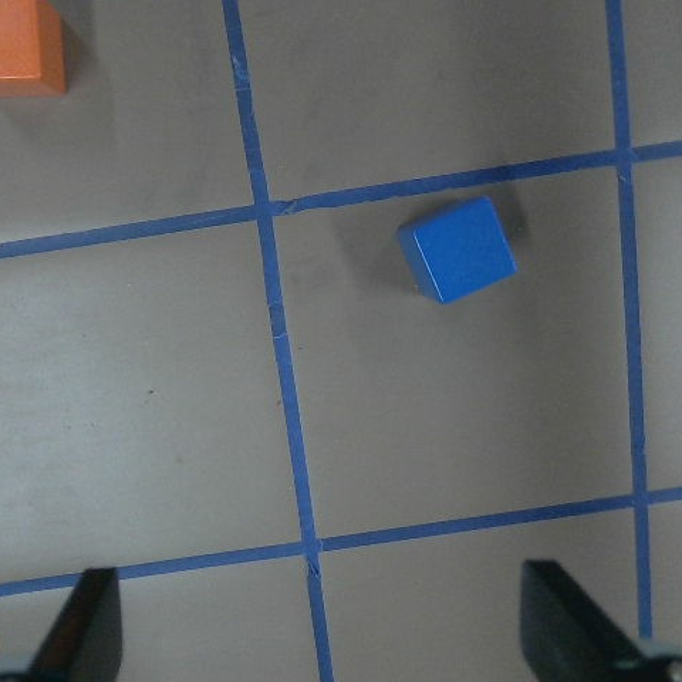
Please say if the blue block is on the left or right of the tool.
Answer:
right
Tell me whether the jaws would still fall short of the blue block once pushed 0.1 m along their axis. (Y/N)
Answer:
Y
I'd like to know the vertical offset, gripper frame, from my fingers' line to the blue block. Report lengths in m.
Answer:
0.082 m up
